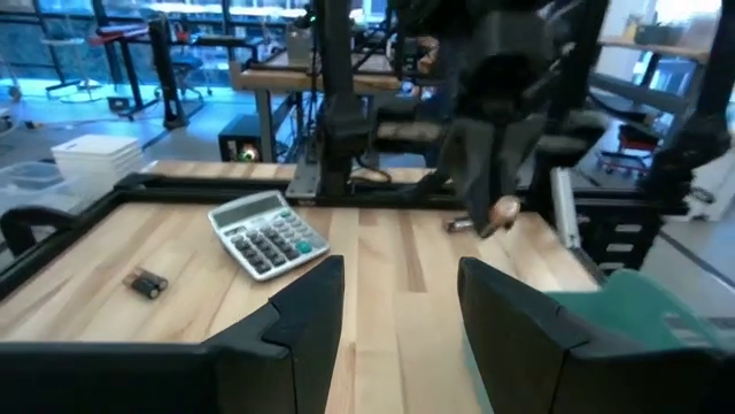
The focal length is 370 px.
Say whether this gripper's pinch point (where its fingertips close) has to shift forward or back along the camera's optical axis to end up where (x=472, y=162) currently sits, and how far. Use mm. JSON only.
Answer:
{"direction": "forward", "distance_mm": 169}

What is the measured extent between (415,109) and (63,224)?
541 millimetres

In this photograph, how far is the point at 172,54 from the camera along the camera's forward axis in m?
4.46

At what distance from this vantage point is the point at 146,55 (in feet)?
14.11

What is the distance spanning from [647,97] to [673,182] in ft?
8.31

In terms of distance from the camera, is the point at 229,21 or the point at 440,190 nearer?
the point at 440,190

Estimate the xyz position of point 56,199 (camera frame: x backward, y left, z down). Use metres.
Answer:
(-2.201, 1.879, -0.068)

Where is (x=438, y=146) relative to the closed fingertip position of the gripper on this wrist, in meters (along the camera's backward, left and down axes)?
(-0.189, -0.044, -0.070)

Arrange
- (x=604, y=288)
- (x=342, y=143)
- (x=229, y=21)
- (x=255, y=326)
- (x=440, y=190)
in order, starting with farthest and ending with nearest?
(x=229, y=21) > (x=440, y=190) > (x=342, y=143) > (x=604, y=288) > (x=255, y=326)

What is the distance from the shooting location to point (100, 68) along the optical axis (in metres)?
4.38

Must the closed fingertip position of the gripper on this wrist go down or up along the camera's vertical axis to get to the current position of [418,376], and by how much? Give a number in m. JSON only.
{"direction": "down", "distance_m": 0.141}

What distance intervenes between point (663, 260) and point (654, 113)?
4.705 feet

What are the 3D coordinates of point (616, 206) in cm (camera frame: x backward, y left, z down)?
(-66.7, -44.3, -0.8)

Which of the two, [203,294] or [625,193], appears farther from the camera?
[625,193]

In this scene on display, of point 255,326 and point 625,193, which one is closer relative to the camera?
point 255,326

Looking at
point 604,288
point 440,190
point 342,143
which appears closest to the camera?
point 604,288

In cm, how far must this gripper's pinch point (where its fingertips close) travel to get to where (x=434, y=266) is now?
41.8

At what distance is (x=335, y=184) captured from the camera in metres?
0.64

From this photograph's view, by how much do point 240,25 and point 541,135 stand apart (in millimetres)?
5018

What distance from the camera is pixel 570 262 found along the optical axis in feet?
1.77

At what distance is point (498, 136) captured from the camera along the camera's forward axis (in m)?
0.29

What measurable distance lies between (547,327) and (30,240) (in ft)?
2.33

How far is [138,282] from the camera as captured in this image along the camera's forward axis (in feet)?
1.47

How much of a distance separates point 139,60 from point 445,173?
16.917ft

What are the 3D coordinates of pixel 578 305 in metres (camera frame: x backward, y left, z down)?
(-0.401, -0.225, 0.102)

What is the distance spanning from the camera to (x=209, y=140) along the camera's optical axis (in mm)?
3471

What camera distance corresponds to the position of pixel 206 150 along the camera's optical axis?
128.06 inches
